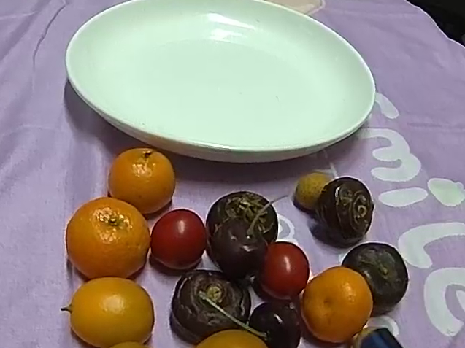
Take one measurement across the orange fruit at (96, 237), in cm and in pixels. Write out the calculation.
Physical size: about 4.3 cm
Endpoints: (66, 237), (149, 237)
Apparent size = 149 - 66 = 83 px
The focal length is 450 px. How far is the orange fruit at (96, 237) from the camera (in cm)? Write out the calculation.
Distance = focal length * physical size / apparent size = 450 * 4.3 / 83 = 23.3 cm
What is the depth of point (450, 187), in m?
0.301
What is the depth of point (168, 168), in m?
0.267
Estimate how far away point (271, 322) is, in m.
0.204
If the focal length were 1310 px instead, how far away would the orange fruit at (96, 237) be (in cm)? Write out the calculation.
Distance = focal length * physical size / apparent size = 1310 * 4.3 / 83 = 67.9 cm
